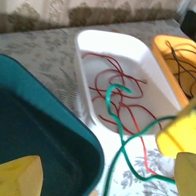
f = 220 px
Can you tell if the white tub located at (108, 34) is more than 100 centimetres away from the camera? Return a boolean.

false

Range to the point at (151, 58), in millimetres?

Approximately 443 millimetres.

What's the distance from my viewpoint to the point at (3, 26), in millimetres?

Roughly 452 millimetres from the viewpoint.

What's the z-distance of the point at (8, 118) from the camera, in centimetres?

That's 33.1 centimetres.

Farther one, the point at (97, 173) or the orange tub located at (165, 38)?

That would be the orange tub located at (165, 38).

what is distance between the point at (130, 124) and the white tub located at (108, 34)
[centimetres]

Approximately 18.9 centimetres.

